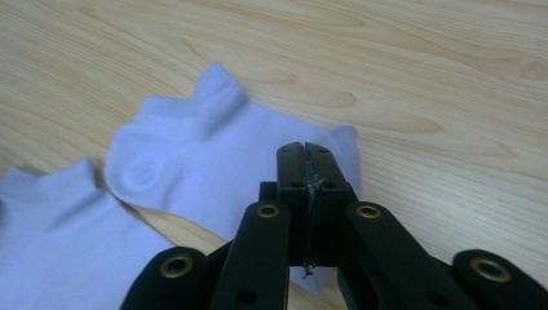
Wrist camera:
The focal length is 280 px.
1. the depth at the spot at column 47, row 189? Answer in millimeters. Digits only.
167
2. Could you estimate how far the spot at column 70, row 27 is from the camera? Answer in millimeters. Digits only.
240
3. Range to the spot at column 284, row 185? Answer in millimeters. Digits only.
79
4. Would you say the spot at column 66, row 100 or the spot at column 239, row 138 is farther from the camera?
spot at column 66, row 100
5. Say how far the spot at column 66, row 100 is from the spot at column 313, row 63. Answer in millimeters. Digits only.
182
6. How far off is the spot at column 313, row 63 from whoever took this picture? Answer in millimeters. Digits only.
190
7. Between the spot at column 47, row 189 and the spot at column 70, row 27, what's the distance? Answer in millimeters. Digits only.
154
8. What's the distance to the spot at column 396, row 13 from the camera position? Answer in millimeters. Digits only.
199
